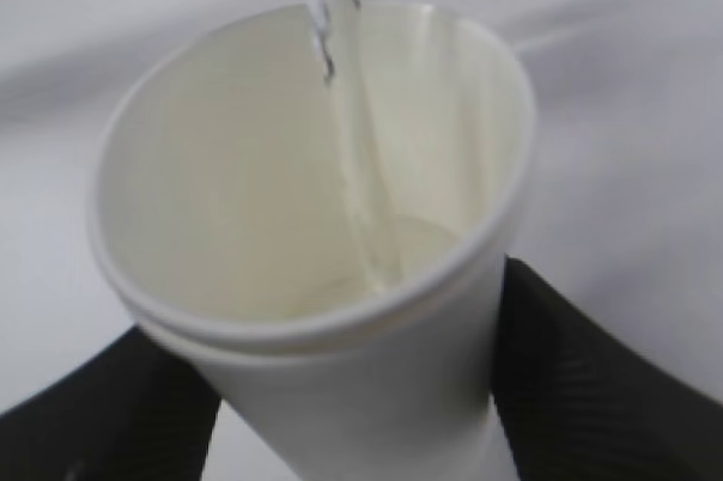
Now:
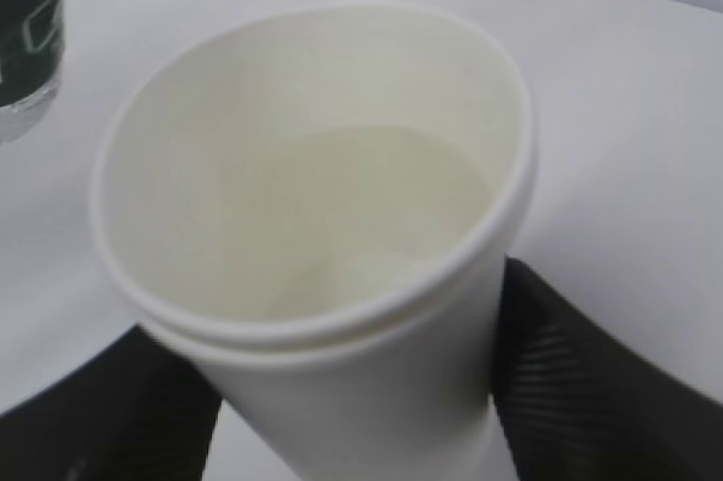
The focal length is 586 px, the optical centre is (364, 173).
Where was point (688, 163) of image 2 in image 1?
out of view
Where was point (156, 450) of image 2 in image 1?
on the gripper
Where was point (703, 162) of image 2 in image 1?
out of view
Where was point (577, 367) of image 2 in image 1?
on the gripper
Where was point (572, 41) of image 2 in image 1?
out of view
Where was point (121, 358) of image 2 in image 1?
on the gripper
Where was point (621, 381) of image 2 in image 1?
on the gripper
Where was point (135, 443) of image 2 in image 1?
on the gripper
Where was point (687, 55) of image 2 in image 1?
out of view
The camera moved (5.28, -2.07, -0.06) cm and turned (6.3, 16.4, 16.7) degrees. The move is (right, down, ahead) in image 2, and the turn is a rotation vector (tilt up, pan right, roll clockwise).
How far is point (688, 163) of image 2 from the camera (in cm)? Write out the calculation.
In image 1: out of view, so can't triangulate
Estimated depth: about 25.0 cm
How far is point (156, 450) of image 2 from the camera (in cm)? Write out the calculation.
In image 1: it moves with the camera, so can't triangulate
Estimated depth: about 7.7 cm
